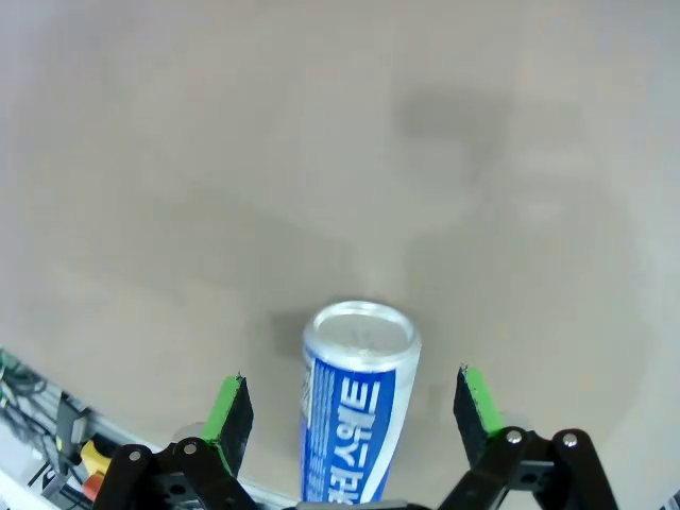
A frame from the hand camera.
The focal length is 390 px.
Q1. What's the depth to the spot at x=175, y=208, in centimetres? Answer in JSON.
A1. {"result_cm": 17.6}

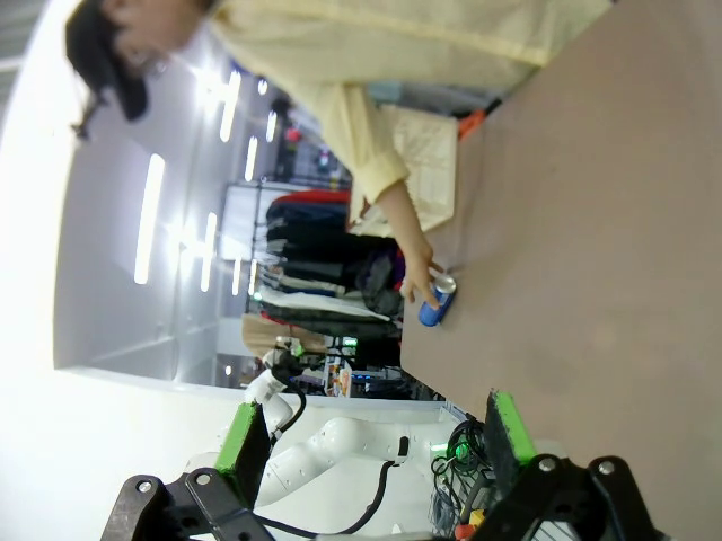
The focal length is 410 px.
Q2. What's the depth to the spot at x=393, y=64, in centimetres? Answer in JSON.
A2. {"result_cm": 62.7}

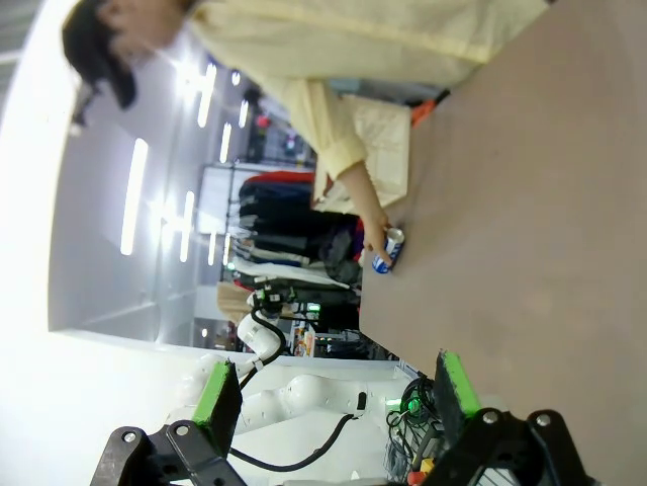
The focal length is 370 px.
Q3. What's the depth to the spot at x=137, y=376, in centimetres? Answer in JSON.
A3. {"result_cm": 160.0}

